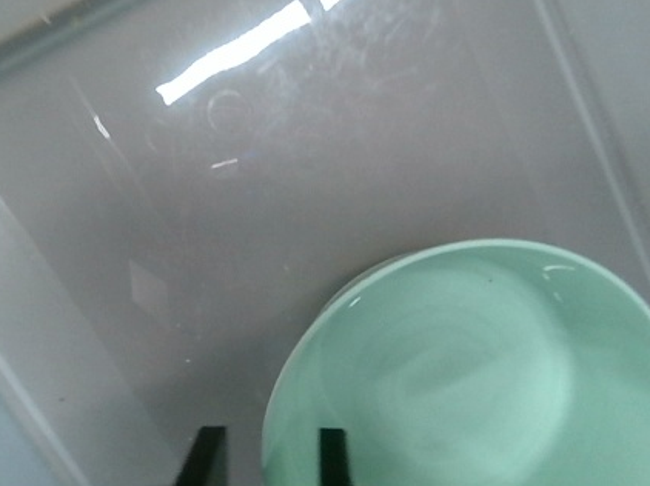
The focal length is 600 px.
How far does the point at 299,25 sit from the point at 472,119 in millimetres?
62

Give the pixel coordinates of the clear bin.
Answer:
(14,323)

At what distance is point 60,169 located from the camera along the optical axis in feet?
0.59

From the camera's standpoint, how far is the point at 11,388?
190 mm

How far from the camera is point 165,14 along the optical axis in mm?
176

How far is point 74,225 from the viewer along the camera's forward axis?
0.18m

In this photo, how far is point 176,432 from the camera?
0.20 m

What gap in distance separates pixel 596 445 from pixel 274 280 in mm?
115

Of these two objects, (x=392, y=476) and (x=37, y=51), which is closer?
(x=37, y=51)

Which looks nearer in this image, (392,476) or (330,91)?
(330,91)

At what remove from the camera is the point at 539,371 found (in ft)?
0.67

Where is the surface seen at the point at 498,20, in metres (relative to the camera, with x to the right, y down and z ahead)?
(0.054, -0.069, 0.186)

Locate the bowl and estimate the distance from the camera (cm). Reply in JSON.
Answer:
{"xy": [489, 400], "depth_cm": 20.7}

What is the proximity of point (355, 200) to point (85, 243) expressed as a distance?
86mm

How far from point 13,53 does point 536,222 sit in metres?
0.17

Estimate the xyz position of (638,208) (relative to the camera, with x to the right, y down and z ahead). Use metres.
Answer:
(0.105, -0.012, 0.202)

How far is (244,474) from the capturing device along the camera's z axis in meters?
0.20

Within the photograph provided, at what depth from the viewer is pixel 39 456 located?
0.19 m
